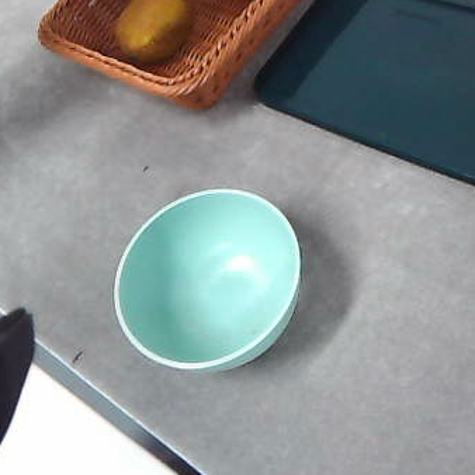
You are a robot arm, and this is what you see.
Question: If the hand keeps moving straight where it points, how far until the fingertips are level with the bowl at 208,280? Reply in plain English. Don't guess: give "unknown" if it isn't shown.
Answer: Around 280mm to go.

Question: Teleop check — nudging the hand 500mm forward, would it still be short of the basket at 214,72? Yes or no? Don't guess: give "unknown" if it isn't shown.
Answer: no

